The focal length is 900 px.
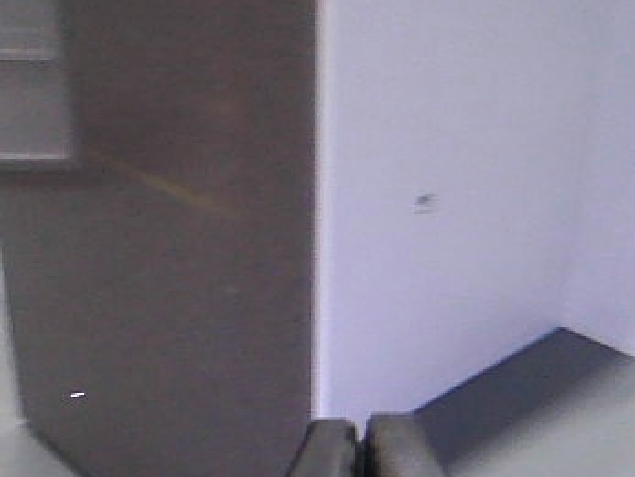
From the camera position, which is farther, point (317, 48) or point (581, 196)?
point (581, 196)

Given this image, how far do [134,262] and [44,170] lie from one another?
230mm

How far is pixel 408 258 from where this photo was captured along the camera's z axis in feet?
5.083

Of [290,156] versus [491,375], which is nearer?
[290,156]

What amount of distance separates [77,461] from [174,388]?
42.3 centimetres

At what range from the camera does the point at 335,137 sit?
0.951m

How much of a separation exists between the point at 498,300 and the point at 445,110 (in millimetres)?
519

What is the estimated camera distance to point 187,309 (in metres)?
1.182

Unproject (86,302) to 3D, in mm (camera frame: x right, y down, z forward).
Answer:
(-347, 98, 1384)

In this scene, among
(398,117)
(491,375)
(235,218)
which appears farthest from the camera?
(491,375)

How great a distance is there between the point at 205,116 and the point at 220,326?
26.9 cm

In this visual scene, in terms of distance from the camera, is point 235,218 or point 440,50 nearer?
point 235,218

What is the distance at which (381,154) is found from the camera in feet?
4.563

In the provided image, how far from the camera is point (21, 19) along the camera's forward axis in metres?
1.275

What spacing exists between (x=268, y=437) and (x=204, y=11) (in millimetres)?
519

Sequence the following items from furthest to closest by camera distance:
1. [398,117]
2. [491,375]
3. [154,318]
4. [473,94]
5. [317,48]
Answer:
[491,375] → [473,94] → [398,117] → [154,318] → [317,48]

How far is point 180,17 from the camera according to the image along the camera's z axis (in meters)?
1.017

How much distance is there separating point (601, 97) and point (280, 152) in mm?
1150

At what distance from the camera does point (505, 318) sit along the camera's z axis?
1.905 m

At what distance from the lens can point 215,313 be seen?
114.2cm

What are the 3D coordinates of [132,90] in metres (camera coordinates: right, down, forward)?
(-0.225, -0.181, 1.127)

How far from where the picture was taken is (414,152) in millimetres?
1459

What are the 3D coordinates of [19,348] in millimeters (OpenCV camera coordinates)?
(-524, 195, 1622)
